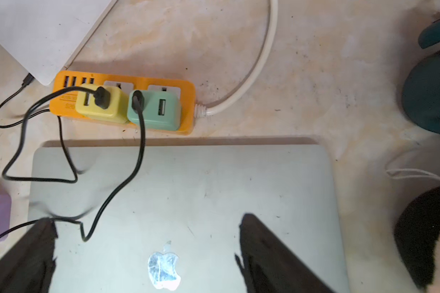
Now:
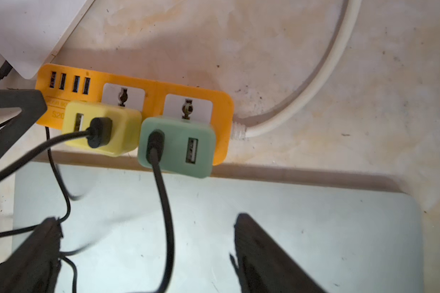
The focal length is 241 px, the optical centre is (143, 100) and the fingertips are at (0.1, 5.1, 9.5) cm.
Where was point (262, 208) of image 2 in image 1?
[222, 164]
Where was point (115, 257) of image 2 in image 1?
[113, 216]
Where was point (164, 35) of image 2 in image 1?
[148, 49]
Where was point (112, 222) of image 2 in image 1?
[109, 188]
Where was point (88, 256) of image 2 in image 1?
[90, 218]
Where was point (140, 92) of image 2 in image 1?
[130, 85]
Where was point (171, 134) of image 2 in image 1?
[147, 96]
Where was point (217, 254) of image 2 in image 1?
[191, 204]
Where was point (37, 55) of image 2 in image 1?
[54, 67]
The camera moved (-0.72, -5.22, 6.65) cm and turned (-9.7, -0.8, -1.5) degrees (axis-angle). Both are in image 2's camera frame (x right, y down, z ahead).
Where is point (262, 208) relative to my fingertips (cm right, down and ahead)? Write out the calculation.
Same point in image 1: (222, 164)
Lens distortion: small
Corrected for the turn = (222, 164) rotated by (9.7, 0.8, 1.5) degrees = (222, 124)
Parallax in y = 124 - 208 = -84 px
Pixels from centre = 124 - 100 = 24 px
Depth = (focal length · move down - pixels from centre · move ahead) / parallax = (241 · (-5.22) - 24 · 6.65) / (-84) = (-1258.02 - 159.6) / (-84) = -1417.62 / (-84) = 16.9 cm
Right of the camera ≈ 8.4 cm
Down from the camera ≈ 7.1 cm
Offset = (right, down, depth) - fingertips = (8.4, 7.1, 16.9) - (0.1, 5.1, 9.5) = (8.3, 2.0, 7.4) cm
Between the fingers? no
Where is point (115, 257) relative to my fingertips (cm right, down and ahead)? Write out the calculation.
Same point in image 1: (113, 216)
Lens distortion: small
Corrected for the turn = (113, 216) rotated by (9.7, 0.8, 1.5) degrees = (116, 168)
Parallax in y = 168 - 257 = -89 px
Pixels from centre = 168 - 100 = 68 px
Depth = (focal length · move down - pixels from centre · move ahead) / parallax = (241 · (-5.22) - 68 · 6.65) / (-89) = (-1258.02 - 452.2) / (-89) = -1710.22 / (-89) = 19.2 cm
Right of the camera ≈ -2.2 cm
Down from the camera ≈ 11.8 cm
Offset = (right, down, depth) - fingertips = (-2.2, 11.8, 19.2) - (0.1, 5.1, 9.5) = (-2.3, 6.7, 9.7) cm
Between the fingers? no
